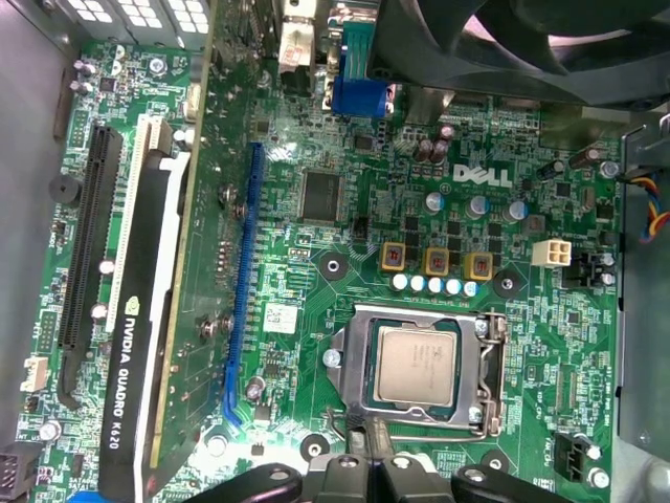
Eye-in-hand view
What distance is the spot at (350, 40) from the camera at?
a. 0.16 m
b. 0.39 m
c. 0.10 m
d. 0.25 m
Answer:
a
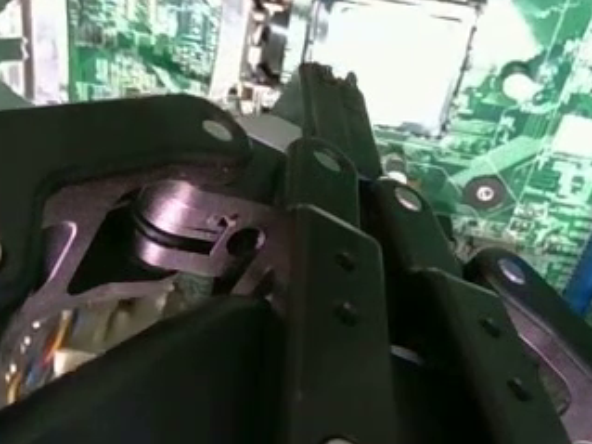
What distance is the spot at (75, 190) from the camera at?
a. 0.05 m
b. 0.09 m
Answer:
b
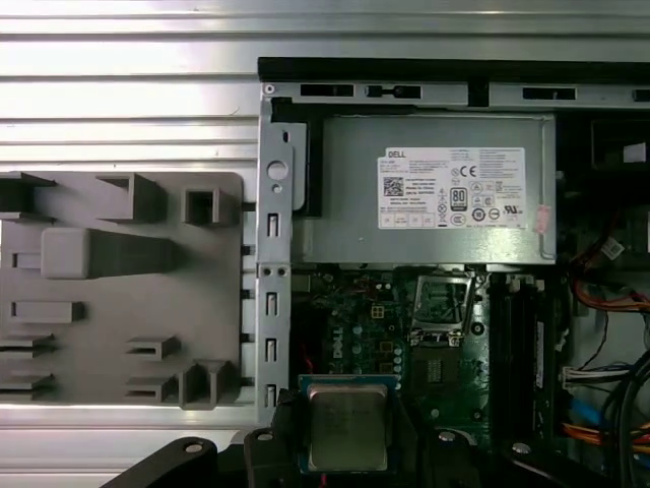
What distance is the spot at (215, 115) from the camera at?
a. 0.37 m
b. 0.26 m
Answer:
a
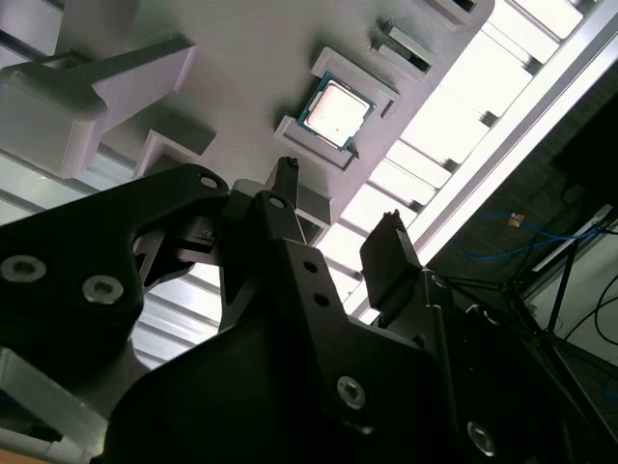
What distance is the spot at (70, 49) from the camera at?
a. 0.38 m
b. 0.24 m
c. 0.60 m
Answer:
b
